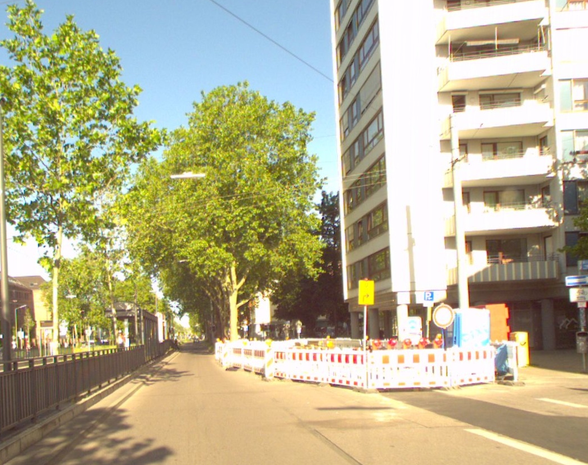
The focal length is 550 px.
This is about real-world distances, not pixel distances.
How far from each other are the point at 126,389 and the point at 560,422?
10.0 metres

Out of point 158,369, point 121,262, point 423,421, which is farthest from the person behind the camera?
point 158,369

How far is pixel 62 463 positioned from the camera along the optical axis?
5.88m

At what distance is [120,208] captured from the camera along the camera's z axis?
1100 centimetres

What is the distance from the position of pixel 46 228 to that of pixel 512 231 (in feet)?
92.8

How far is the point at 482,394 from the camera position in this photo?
13.5 meters

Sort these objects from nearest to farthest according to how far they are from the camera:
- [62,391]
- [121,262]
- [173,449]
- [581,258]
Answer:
[173,449], [62,391], [121,262], [581,258]

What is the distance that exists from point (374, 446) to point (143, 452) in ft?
10.4

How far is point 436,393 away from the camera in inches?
545

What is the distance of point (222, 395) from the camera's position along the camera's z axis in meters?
13.5

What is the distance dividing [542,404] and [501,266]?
21237mm

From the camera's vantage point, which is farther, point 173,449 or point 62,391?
point 62,391

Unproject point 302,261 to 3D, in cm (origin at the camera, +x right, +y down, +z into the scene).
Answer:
(39, 254, 4769)

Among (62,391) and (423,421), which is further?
(423,421)

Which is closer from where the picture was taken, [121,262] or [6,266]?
[6,266]

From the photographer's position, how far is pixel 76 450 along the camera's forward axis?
21.9ft

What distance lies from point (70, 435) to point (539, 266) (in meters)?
29.4

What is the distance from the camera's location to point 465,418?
988cm

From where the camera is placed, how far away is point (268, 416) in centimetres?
1005

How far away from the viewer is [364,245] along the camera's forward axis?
3860 cm

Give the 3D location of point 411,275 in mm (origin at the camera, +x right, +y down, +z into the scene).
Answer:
(6324, 2604, 32974)

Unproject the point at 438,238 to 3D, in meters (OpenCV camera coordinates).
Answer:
(7.83, 0.54, 33.68)

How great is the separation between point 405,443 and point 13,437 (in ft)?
17.2
